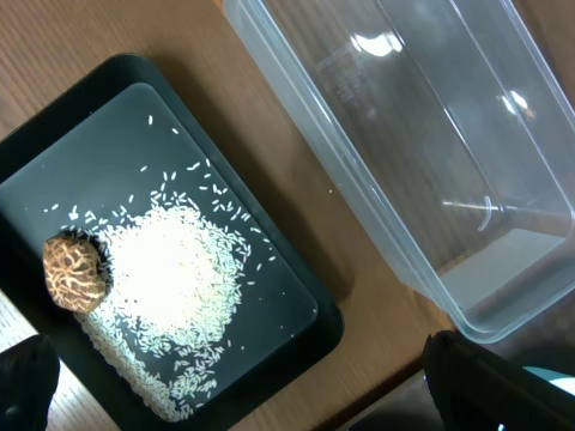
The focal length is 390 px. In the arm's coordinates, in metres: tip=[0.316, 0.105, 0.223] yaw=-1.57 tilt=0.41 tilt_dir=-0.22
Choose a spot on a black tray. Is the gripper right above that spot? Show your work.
Black tray: pixel (1, 195)
Spot straight below the gripper: (215, 241)
Offset right in the picture: about -0.173 m
Offset up in the picture: about 0.036 m
Picture right, in the arm's axes = (cos(yaw), sin(yaw)) = (cos(-1.57), sin(-1.57)) = (0.001, -1.000)
Picture up, in the arm's axes = (-sin(yaw), cos(yaw)) = (1.000, 0.001)
Move = offset right * picture right + offset up * picture up = -0.173 * (0.001, -1.000) + 0.036 * (1.000, 0.001) = (0.036, 0.173) m
Target = tip + move = (0.316, 0.105) + (0.036, 0.173) = (0.352, 0.278) m
Distance to move = sqrt(0.036^2 + 0.173^2) = 0.177 m
Lined up (within 0.02 m)? 0.177 >= 0.02, so no
